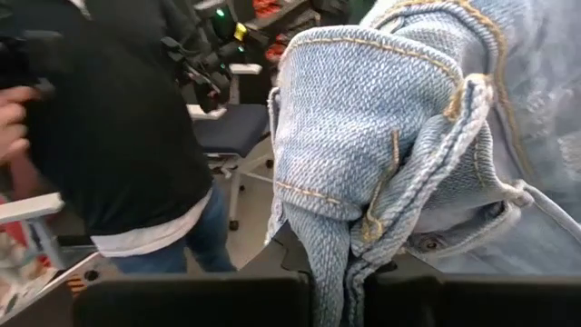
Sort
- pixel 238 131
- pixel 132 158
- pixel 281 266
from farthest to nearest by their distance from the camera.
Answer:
pixel 238 131 → pixel 132 158 → pixel 281 266

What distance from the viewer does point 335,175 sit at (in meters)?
0.07

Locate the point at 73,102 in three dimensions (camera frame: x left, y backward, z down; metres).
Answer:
(0.404, -0.532, -0.113)

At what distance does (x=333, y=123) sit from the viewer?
0.07 meters

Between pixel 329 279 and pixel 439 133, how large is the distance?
0.04m

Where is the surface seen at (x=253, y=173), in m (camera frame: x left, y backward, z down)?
(0.296, -2.199, 0.067)

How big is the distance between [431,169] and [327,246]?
0.101 feet

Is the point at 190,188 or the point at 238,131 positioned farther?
the point at 238,131

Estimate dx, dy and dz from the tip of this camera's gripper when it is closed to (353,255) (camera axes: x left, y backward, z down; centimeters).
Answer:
(-0.4, 3.8, 0.4)

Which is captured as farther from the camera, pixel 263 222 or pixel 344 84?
pixel 263 222

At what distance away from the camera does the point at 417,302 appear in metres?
0.05

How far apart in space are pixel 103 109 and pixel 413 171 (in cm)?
64.2

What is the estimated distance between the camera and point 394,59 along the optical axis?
0.07 m

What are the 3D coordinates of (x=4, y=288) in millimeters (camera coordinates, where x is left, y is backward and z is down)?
(1677, -1690, 720)

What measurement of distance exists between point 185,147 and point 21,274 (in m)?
1.82

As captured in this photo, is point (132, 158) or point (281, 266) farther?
point (132, 158)

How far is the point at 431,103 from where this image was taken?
0.239ft

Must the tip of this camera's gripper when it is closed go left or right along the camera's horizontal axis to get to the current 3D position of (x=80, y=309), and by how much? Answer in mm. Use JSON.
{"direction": "left", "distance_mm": 36}

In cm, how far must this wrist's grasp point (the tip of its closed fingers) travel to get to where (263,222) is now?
177.0

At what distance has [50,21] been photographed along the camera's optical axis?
505 millimetres

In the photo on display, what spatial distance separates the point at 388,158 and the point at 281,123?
0.03m

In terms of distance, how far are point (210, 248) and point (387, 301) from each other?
41.96 inches

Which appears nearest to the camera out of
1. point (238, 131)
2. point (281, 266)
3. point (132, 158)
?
point (281, 266)

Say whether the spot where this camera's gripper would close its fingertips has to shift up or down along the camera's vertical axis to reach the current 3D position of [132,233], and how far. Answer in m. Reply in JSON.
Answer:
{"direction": "down", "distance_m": 0.161}

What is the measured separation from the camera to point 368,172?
7.2cm

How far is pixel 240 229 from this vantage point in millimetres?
1815

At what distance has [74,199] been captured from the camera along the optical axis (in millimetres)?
644
